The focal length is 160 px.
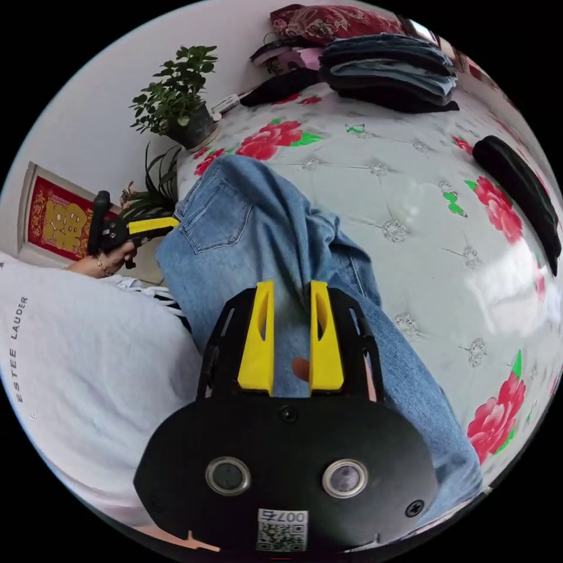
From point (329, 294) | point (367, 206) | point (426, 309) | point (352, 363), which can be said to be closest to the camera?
point (352, 363)

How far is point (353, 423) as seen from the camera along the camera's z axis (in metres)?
0.040

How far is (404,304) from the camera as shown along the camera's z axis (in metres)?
0.162

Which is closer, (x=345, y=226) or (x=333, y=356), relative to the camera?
(x=333, y=356)

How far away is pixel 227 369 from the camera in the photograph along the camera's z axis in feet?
0.211

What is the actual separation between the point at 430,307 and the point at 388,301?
0.186 feet

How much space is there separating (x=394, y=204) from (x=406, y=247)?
0.068 meters

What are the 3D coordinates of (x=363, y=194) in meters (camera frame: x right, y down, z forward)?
(0.121, -0.140, 0.209)

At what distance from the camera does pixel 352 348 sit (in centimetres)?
7.1

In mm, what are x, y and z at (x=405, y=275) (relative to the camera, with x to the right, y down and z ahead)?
(149, -15, 168)

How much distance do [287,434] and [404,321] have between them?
0.184 metres

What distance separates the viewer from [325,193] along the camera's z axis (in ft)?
0.763

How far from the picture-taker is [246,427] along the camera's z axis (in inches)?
1.59

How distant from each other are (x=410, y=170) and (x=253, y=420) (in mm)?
357

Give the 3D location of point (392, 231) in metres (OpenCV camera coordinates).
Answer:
(0.145, -0.074, 0.183)

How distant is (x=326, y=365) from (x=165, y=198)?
1232 mm

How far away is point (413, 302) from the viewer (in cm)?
15.8

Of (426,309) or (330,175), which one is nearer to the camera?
(426,309)

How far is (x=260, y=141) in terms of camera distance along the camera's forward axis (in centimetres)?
34.0

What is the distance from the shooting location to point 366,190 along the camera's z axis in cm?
20.8

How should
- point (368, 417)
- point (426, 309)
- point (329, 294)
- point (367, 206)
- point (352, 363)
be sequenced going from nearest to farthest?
point (368, 417) → point (352, 363) → point (329, 294) → point (426, 309) → point (367, 206)

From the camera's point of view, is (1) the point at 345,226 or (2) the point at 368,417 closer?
(2) the point at 368,417

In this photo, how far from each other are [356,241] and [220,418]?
223 mm
